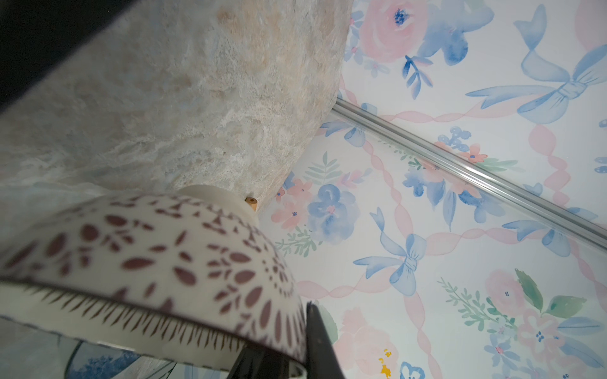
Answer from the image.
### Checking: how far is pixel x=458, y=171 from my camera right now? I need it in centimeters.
~58.8 cm

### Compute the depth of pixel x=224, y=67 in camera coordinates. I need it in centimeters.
~20.3 cm

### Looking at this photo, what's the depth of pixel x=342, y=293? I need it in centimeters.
~51.3 cm

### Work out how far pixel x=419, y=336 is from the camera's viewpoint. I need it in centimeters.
~48.0 cm

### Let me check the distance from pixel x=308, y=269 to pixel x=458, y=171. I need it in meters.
~0.484 m

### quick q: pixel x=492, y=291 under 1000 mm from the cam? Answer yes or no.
Yes

